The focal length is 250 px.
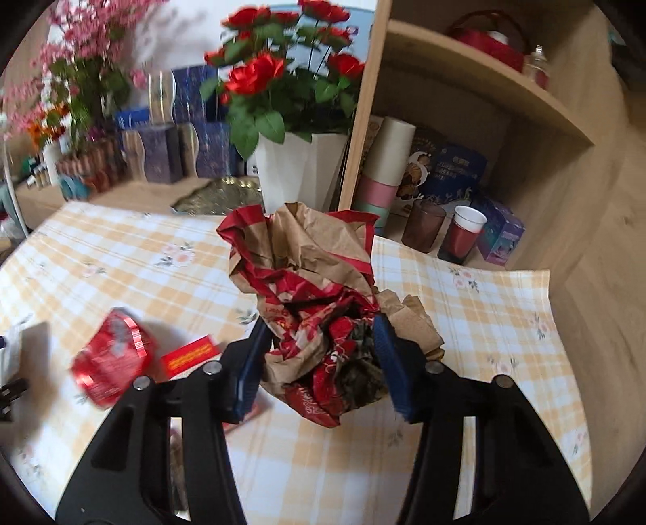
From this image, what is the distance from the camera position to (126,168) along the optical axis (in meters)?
0.613

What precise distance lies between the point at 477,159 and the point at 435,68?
28.6 cm

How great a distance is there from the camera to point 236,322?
0.260m

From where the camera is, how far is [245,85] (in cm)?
22.9

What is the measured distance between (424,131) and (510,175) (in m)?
0.273

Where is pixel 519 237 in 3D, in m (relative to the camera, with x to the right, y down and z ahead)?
(0.441, -0.049, 0.431)

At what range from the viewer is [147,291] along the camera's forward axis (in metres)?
0.265

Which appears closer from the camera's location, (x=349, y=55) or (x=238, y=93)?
(x=238, y=93)

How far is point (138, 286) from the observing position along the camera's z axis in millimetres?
268

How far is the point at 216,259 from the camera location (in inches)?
13.10

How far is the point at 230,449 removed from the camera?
0.153 m

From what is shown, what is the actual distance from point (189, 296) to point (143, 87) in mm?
699

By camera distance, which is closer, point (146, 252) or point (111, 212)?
point (146, 252)

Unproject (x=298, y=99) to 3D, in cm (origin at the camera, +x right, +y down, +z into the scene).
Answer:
(-3.3, -21.6, 28.6)

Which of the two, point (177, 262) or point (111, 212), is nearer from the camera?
point (177, 262)

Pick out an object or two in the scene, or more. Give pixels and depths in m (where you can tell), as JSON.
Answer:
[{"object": "small red packet", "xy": [190, 353], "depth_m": 0.195}, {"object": "can", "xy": [113, 355]}]

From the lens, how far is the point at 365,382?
0.341 ft

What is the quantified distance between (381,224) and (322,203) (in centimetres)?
11.1
